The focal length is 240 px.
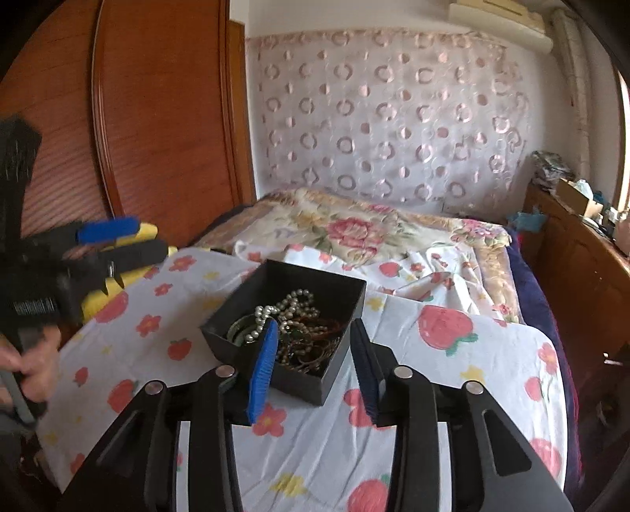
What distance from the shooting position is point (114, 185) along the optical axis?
23.38 inches

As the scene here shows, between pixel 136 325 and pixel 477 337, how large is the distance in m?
0.461

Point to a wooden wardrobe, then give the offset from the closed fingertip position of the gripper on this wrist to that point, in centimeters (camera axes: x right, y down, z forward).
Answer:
(150, 118), offset (-62.9, -60.0, 51.3)

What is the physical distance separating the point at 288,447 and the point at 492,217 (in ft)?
6.927

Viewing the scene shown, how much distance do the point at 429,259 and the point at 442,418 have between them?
0.887m

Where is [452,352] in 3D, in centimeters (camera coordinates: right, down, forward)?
(15.7, 9.8, 23.0)

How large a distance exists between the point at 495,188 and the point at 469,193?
23.6 centimetres

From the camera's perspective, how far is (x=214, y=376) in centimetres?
7.0

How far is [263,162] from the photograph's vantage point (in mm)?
2119

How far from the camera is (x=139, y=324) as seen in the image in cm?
27.7

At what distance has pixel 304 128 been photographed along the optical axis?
1.825 m

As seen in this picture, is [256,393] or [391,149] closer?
[256,393]

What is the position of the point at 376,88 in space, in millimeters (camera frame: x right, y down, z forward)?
(476, -1342, 1439)

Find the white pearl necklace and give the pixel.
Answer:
(282, 309)

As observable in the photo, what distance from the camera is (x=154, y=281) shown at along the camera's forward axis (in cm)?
36.4

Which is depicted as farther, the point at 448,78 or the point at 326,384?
the point at 448,78

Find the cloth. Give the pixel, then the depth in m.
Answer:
(453, 358), 0.224 m

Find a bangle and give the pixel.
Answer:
(239, 331)

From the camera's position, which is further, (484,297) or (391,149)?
(391,149)

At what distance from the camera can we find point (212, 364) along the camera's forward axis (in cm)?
23.4

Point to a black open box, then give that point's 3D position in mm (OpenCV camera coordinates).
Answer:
[315, 282], at (2, 19, 277)

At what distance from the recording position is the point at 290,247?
0.743 metres
